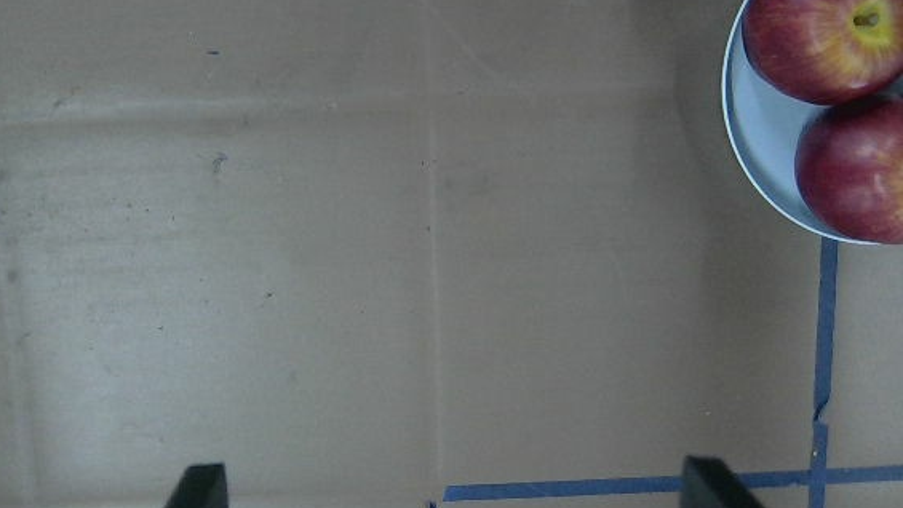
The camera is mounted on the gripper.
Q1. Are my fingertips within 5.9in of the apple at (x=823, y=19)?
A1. nope

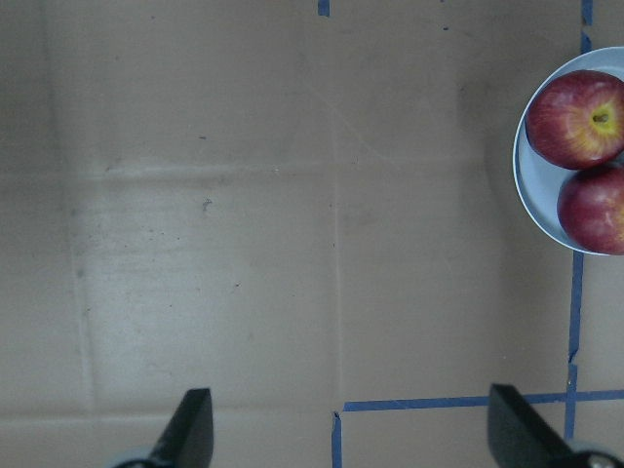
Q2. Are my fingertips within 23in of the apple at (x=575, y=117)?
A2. yep

